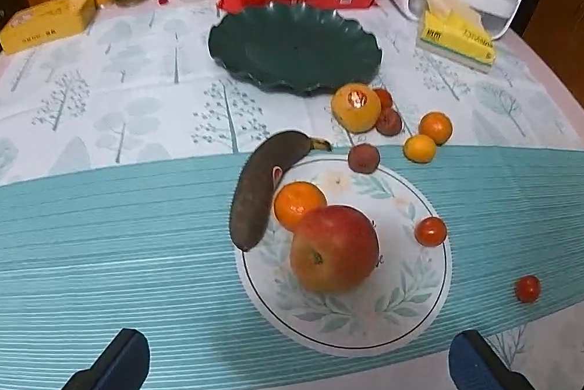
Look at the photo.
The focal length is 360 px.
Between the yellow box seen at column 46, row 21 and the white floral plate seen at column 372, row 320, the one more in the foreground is the white floral plate.
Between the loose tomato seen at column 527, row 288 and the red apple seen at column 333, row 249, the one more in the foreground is the red apple.
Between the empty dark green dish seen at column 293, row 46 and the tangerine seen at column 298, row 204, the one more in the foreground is the tangerine.
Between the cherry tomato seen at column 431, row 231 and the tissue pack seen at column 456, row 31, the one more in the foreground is the cherry tomato.
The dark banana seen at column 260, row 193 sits 30.7 cm from the camera.
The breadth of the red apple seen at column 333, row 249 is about 6.7 cm.
